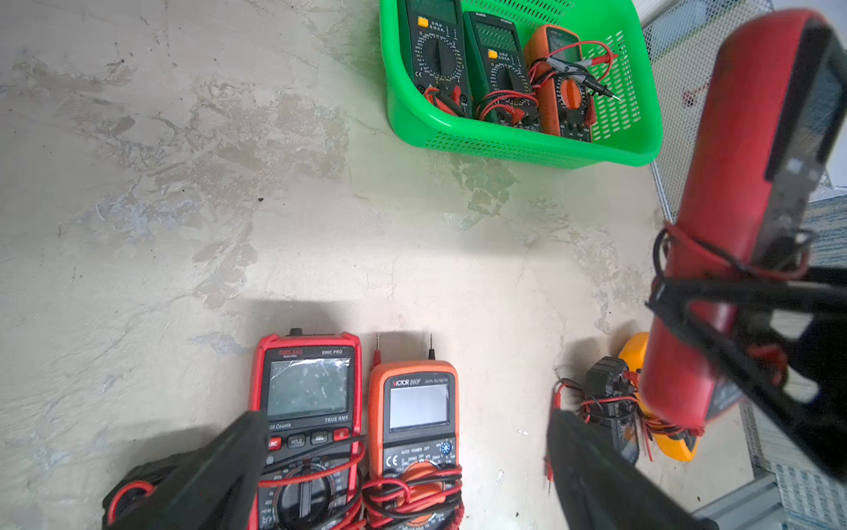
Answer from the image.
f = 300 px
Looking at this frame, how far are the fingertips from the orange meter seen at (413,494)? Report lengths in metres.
The orange meter seen at (413,494) is 0.184 m away.
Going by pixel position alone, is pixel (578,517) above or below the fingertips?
In the image, pixel (578,517) is below the fingertips.
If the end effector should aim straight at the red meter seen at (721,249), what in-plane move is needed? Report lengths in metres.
Correction is 0.151 m to the right and 0.027 m up.
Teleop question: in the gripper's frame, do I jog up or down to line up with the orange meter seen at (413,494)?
In the tool frame, pointing straight at the orange meter seen at (413,494) requires the gripper to move down.
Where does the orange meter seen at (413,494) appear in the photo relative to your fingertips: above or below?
The orange meter seen at (413,494) appears below the fingertips in the photo.
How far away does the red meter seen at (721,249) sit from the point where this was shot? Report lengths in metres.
Somewhere near 0.142 m.
